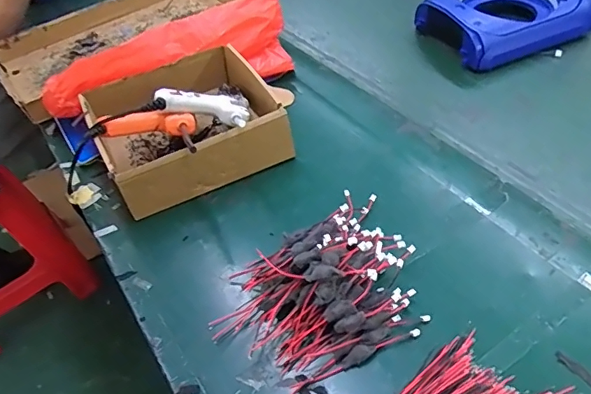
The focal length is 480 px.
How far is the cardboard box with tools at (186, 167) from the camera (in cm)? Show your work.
Opposite edges: (102, 161), (273, 92)
Physical size ≈ 23.6 cm
Size in pixels = sqrt((273 - 102)^2 + (161 - 92)^2) = 184 px
Distance from the camera = focal length * physical size / size in pixels = 480 * 23.6 / 184 = 61.6 cm
